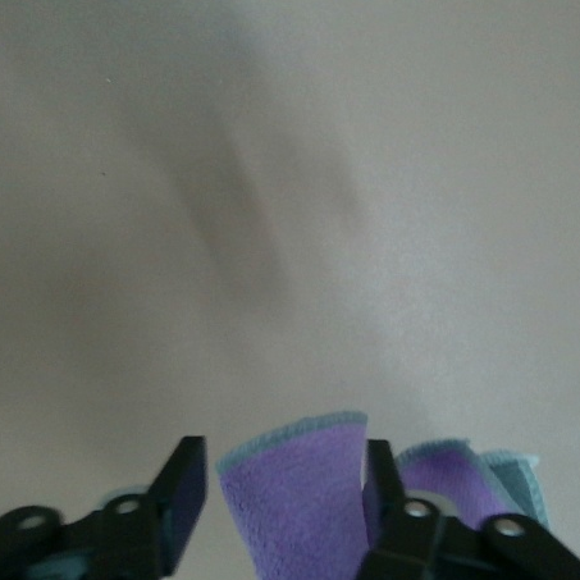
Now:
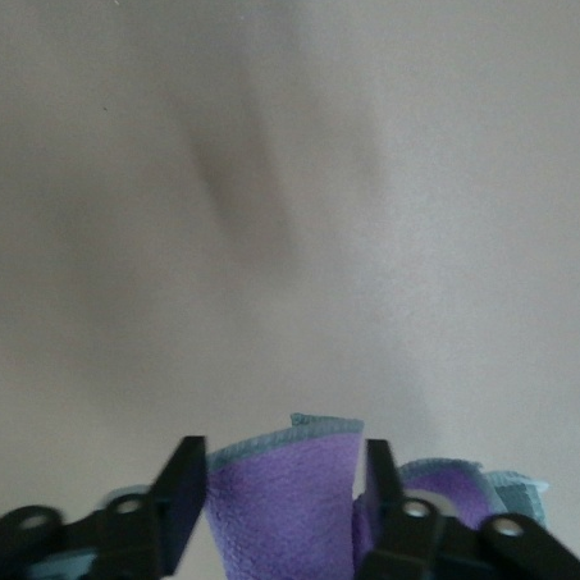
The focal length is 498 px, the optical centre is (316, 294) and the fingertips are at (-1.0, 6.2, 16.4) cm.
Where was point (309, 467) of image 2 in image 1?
[320, 454]
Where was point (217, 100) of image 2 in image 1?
[203, 155]
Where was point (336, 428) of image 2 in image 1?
[342, 419]
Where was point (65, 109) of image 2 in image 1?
[66, 178]
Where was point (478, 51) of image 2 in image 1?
[434, 87]
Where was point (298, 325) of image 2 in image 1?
[299, 356]
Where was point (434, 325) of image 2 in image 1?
[429, 342]
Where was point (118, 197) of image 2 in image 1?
[117, 252]
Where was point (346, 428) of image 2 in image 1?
[351, 419]
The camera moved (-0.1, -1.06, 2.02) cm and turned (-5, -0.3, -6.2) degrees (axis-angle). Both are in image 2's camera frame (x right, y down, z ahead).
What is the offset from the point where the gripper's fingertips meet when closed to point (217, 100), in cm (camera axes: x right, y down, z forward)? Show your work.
In image 1: (203, 155)
Lens distortion: small
Without the rotation = (203, 155) rotated by (5, 0.3, 6.2) degrees = (221, 95)
Disparity in y = 95 − 100 = -5 px, too small to triangulate
Estimated depth ≈ 30.2 cm
Right of the camera ≈ -6.1 cm
Down from the camera ≈ -11.9 cm
Offset = (right, down, depth) − fingertips = (-6.1, -11.9, 30.2) − (-1.0, 6.2, 16.4) = (-5.1, -18.1, 13.8) cm
Between the fingers? no
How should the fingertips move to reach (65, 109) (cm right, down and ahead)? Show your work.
In image 1: (66, 178)
Lens distortion: small
Without the rotation = (66, 178) rotated by (5, 0.3, 6.2) degrees = (79, 104)
Disparity in x = 79 − 65 = 14 px
Pixels from centre = 79 − 316 = -237 px
Depth = (focal length × move right − pixels from centre × move ahead) / disparity = (498 × (-0.1) − (-237) × 2.02) / 14 = (-49.8 − (-478.74)) / 14 = 428.94 / 14 = 30.6 cm
Right of the camera ≈ -15.6 cm
Down from the camera ≈ -11.5 cm
Offset = (right, down, depth) − fingertips = (-15.6, -11.5, 30.6) − (-1.0, 6.2, 16.4) = (-14.6, -17.7, 14.2) cm
Between the fingers? no
